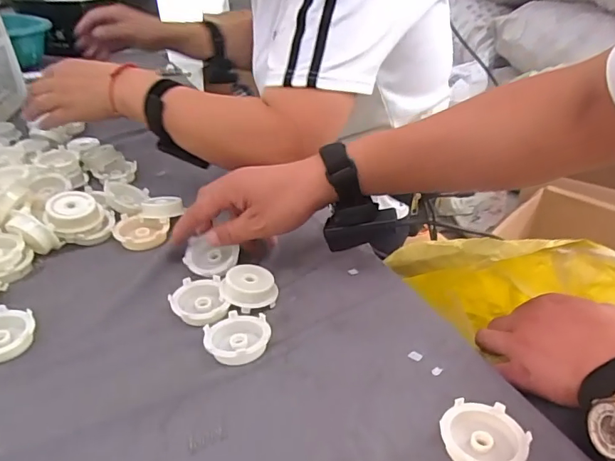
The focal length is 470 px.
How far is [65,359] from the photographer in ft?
1.259

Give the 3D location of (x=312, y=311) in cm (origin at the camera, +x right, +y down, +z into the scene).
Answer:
(0.5, 7.7, 43.1)

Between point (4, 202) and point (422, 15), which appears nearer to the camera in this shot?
point (4, 202)

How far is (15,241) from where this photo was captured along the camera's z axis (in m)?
0.490

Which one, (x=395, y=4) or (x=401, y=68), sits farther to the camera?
(x=401, y=68)

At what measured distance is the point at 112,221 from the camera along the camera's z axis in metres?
0.536

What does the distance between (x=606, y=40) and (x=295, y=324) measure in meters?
2.254

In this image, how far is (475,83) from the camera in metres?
2.613

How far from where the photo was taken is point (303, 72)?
0.506 m

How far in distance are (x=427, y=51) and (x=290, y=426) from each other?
51.0 cm

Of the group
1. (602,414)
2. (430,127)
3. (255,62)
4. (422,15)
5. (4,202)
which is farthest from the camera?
(255,62)

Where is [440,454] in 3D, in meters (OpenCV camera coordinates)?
(0.094, 0.157, 0.305)

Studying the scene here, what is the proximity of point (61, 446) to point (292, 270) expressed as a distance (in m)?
0.248

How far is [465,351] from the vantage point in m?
0.386

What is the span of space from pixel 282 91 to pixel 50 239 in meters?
0.281

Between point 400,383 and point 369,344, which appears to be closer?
point 400,383

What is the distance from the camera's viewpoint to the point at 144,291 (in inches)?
18.02

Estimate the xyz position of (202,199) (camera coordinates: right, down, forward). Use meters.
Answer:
(-0.100, -0.027, 0.464)

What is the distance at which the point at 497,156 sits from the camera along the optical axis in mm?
420

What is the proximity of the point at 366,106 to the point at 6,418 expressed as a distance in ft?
1.683

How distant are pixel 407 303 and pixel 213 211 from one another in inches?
8.07

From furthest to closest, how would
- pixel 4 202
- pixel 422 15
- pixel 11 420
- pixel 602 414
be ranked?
pixel 422 15
pixel 4 202
pixel 11 420
pixel 602 414

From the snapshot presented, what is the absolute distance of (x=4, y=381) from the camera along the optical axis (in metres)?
0.366
